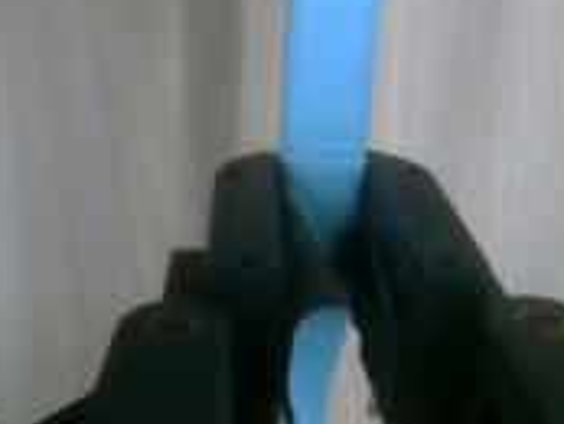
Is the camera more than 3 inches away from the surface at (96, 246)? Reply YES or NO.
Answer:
YES.
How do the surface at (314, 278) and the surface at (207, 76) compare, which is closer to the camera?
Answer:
The surface at (314, 278).
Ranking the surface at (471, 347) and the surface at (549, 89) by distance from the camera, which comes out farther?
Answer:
The surface at (549, 89).
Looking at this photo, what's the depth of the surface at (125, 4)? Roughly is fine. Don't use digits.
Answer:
Six inches.
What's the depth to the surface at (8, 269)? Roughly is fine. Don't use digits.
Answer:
Seven inches.
